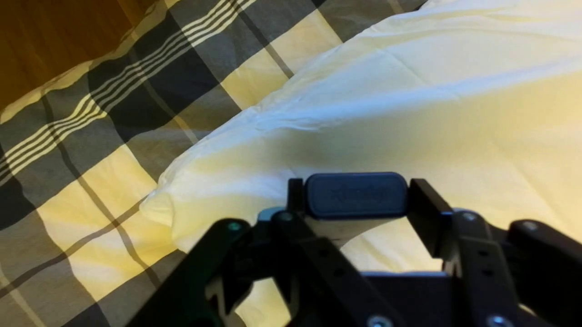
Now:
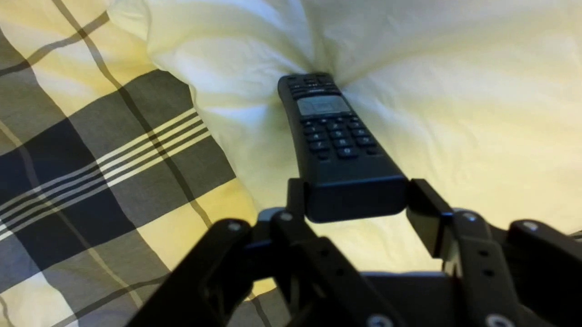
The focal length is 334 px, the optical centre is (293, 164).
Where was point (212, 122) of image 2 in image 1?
hidden
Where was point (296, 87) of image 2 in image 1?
hidden
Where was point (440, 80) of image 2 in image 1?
hidden
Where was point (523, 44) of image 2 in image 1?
[498, 203]
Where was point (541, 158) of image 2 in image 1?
hidden
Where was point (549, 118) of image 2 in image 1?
hidden
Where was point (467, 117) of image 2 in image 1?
hidden
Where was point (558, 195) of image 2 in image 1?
out of view
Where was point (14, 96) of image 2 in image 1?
[49, 287]
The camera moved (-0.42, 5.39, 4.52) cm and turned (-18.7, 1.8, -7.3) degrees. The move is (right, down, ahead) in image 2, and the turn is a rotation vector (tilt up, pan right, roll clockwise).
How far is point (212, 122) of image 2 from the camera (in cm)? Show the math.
Match in image 1: hidden, so can't triangulate
Estimated depth: about 32.7 cm
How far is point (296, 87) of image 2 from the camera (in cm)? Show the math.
Match in image 1: hidden, so can't triangulate
Estimated depth: about 26.2 cm
